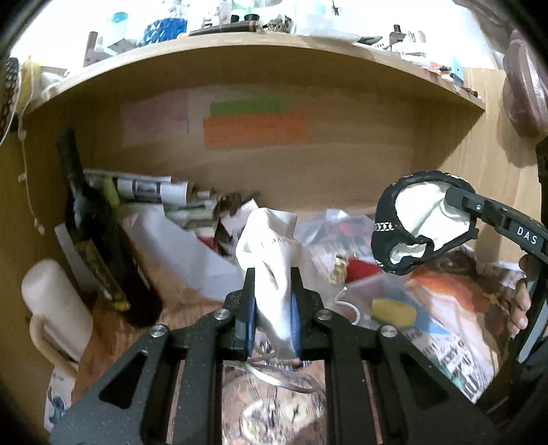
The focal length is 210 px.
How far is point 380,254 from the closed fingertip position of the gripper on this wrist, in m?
0.107

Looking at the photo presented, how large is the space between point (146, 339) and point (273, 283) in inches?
2.68

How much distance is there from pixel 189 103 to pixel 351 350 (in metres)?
0.420

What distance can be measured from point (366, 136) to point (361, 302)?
36.0 centimetres

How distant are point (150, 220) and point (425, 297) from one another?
0.453 meters

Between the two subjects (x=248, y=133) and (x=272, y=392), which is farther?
(x=248, y=133)

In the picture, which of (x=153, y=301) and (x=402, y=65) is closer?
(x=402, y=65)

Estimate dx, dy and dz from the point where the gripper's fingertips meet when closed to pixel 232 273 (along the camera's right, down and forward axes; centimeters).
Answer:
(-7.1, 5.5, 22.0)

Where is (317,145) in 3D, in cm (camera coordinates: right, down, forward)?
(9.3, -16.0, 41.6)

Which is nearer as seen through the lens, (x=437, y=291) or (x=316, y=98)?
(x=437, y=291)

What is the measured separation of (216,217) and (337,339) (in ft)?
1.043

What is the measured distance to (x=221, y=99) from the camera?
0.337m

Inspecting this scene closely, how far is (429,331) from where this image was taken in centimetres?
20.7

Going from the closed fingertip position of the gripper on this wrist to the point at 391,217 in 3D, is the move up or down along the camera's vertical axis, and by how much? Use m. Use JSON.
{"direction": "up", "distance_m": 0.038}

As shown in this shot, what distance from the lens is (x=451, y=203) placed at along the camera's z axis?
0.476 feet

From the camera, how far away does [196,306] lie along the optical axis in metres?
0.281

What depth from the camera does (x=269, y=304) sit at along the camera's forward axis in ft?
0.313

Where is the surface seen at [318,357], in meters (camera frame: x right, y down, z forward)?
(0.017, 0.051, 0.065)

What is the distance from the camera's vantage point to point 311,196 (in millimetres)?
469

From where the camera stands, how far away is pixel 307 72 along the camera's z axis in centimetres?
28.0

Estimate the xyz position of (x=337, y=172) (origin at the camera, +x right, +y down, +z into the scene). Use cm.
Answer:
(14.5, -11.0, 45.3)

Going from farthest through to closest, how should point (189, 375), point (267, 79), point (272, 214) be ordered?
point (267, 79) → point (272, 214) → point (189, 375)

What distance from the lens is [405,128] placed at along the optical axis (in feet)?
1.392

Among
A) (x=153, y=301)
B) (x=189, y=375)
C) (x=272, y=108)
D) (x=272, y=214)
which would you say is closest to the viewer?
(x=189, y=375)

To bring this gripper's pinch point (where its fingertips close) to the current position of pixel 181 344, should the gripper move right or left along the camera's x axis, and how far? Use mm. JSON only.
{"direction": "left", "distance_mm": 35}

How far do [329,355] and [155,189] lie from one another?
0.959ft

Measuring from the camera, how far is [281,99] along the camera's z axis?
0.358 metres
